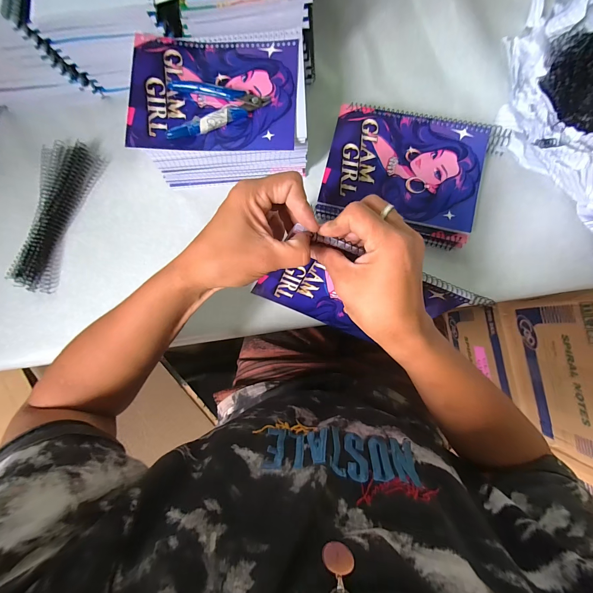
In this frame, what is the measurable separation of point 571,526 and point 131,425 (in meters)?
0.606

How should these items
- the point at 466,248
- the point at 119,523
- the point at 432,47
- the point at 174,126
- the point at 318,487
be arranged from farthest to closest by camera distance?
the point at 432,47
the point at 466,248
the point at 174,126
the point at 318,487
the point at 119,523

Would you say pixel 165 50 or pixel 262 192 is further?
pixel 165 50

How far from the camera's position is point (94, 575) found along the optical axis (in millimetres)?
137

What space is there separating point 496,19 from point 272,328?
56.9 cm

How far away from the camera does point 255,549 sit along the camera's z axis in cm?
15.7

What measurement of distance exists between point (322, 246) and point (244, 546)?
20.6 centimetres

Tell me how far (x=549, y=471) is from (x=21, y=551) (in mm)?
359

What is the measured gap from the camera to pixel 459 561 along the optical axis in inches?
6.19

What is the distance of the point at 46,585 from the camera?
12.7 cm

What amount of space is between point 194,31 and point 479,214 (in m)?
0.433

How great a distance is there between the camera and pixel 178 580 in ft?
0.452

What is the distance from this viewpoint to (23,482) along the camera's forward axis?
0.570 feet

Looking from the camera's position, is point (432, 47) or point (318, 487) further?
point (432, 47)

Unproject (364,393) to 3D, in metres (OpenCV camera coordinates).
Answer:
(0.106, 0.151, 0.438)

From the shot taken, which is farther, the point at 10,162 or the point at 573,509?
the point at 10,162

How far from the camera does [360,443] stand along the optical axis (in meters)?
0.252

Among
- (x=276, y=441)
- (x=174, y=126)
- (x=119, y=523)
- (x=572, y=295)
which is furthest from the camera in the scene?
(x=572, y=295)

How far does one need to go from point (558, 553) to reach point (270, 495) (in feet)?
0.574

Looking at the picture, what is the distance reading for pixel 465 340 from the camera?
0.858 metres

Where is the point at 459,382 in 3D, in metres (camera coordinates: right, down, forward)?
(0.131, 0.069, 0.227)

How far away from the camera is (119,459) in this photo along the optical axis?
8.66 inches

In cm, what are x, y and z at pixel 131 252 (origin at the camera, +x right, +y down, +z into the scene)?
(-23.3, -6.3, 39.9)
